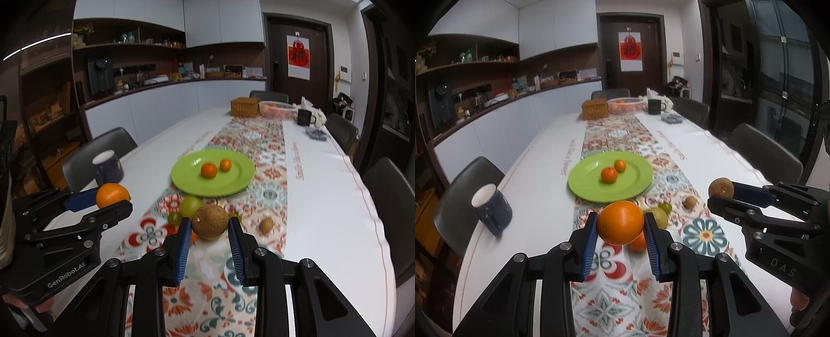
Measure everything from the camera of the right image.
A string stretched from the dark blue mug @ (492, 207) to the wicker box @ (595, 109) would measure 803 mm.
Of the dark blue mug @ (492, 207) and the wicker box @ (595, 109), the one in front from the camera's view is the dark blue mug.
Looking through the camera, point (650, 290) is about 190 mm away.
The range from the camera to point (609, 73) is 2015 mm.
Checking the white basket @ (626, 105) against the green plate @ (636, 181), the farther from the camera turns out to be the white basket.
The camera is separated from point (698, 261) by 67 mm.
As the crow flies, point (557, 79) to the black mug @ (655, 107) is 1530 mm.
